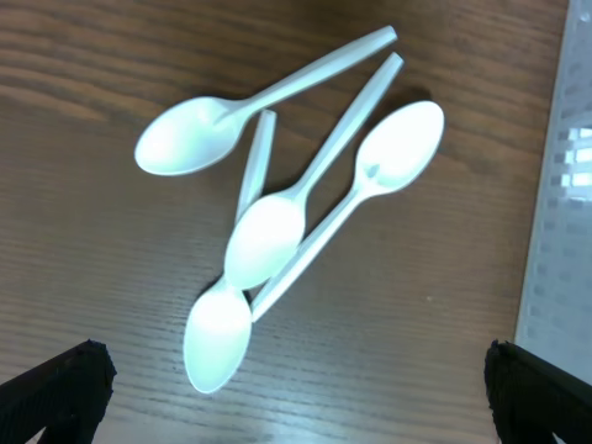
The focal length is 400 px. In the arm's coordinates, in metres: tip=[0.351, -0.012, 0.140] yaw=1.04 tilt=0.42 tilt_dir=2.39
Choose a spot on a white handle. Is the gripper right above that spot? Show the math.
White handle: pixel (279, 284)
Where the gripper would land: (267, 270)
Gap right in the image ≈ 0.007 m
Gap up in the image ≈ -0.011 m
Image right, in the arm's axes = (cos(yaw), sin(yaw)) = (cos(1.04), sin(1.04)) = (0.506, 0.862)
Image up, in the arm's axes = (-sin(yaw), cos(yaw)) = (-0.862, 0.506)
Move = gap right × image right + gap up × image up = 0.007 × (0.506, 0.862) + (-0.011) × (-0.862, 0.506) = (0.013, 0.000) m
New position = tip + move = (0.351, -0.012) + (0.013, 0.000) = (0.364, -0.012) m
Distance to move = √(0.013² + 0.000²) = 0.013 m
Lined up (within 0.02 m)? 0.013 < 0.02, so yes
